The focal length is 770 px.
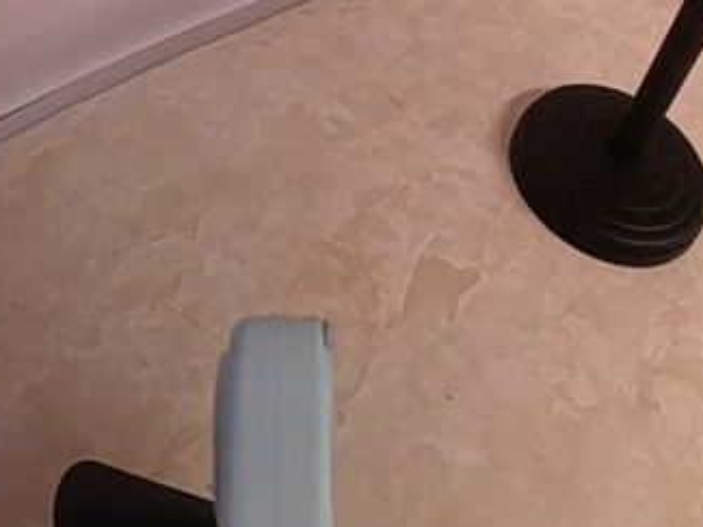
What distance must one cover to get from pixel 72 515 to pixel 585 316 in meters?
0.268

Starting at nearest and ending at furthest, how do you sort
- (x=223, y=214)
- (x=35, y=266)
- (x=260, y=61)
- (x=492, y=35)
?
(x=35, y=266) < (x=223, y=214) < (x=260, y=61) < (x=492, y=35)

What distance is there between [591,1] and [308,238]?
11.02 inches

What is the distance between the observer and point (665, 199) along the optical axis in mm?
372

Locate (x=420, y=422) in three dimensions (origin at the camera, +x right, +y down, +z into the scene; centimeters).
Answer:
(2.9, 6.5, 31.1)

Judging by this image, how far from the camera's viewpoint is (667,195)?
37.4 cm

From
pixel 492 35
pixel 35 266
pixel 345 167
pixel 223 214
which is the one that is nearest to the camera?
pixel 35 266

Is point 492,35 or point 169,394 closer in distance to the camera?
point 169,394

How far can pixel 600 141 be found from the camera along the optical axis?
0.385m

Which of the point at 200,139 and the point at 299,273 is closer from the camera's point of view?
the point at 299,273

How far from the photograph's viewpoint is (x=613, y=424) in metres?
0.321

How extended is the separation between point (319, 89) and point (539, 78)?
0.427 ft

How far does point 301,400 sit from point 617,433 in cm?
27.5

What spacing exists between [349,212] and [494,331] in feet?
0.288

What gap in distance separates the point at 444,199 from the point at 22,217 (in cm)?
20.4

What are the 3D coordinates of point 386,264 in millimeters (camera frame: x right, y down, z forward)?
(16, 0, 349)

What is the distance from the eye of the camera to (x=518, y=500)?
298 mm

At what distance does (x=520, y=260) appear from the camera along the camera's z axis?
0.360 m

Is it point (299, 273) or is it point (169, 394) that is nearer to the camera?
point (169, 394)

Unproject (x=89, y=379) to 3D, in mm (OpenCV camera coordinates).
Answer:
(-109, 47, 303)

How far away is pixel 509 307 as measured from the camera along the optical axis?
345 millimetres

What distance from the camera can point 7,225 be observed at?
0.338m

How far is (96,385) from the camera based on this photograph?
0.990ft
